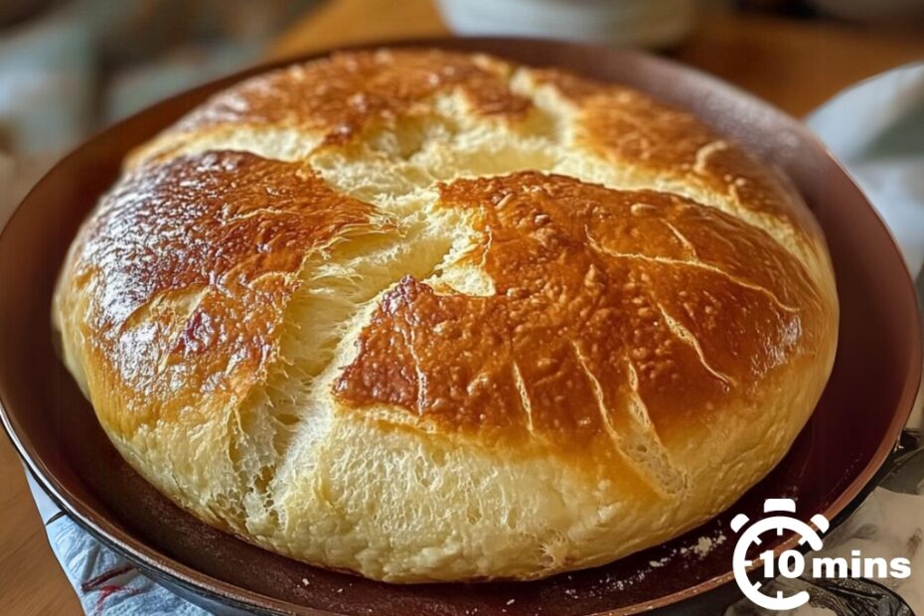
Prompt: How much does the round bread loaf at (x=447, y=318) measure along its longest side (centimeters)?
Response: 24.0 cm

